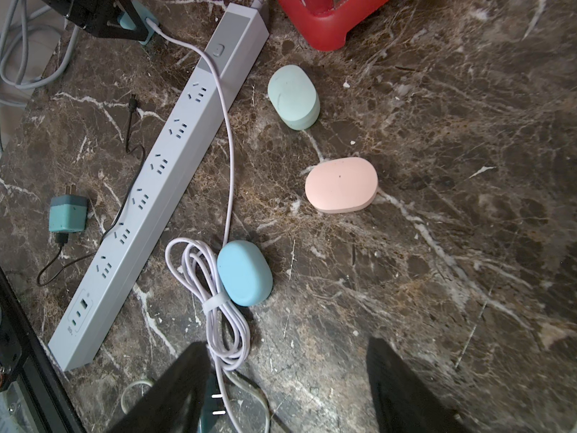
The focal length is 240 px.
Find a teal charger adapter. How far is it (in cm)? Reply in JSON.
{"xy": [70, 205], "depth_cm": 32.9}
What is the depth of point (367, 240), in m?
0.208
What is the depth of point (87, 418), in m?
0.290
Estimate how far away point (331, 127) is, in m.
0.236
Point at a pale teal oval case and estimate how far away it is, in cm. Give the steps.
Pixel: (243, 266)
Edge pixels: (230, 242), (258, 302)
Apparent span = sqrt((258 - 230)^2 + (302 - 242)^2) = 66 px
Real span ≈ 5.7 cm
Distance = focal length * real span / apparent span = 240 * 5.7 / 66 = 20.7 cm
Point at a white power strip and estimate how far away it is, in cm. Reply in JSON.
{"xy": [241, 35], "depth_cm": 25.5}
